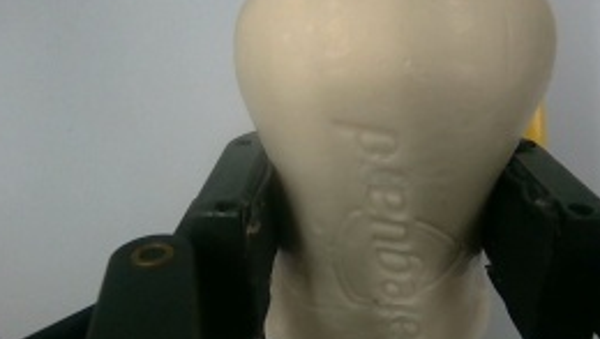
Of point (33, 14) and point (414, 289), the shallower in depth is point (414, 289).
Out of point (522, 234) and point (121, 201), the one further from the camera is point (121, 201).
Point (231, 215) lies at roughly 0.064m from the camera.
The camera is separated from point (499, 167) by 0.073m.
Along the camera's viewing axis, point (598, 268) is 0.066m out.
